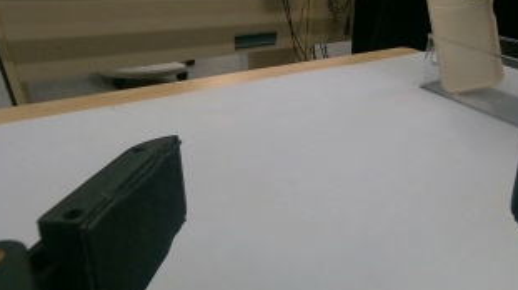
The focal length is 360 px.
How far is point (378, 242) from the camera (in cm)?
23.3
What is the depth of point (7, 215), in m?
0.233
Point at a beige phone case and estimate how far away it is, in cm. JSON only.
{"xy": [463, 22], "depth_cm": 48.4}
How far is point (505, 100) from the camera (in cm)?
46.6
